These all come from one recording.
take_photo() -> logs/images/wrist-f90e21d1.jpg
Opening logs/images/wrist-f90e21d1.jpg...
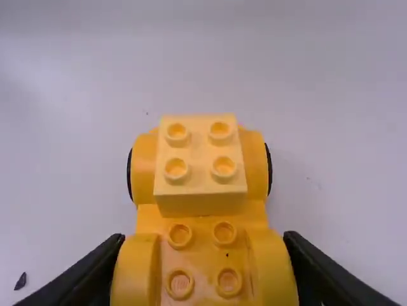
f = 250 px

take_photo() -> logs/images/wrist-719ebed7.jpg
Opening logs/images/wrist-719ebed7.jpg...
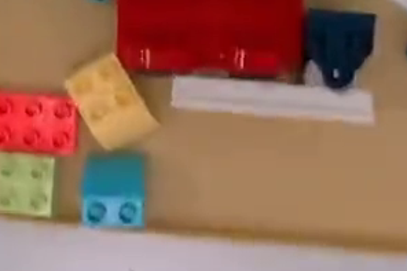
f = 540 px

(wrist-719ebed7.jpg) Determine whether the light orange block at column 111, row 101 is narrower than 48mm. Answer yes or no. yes
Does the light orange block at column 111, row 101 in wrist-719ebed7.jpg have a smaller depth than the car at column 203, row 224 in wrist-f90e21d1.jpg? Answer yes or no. no
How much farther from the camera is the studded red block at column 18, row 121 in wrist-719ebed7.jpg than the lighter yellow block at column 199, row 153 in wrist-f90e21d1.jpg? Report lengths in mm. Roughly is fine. 207mm
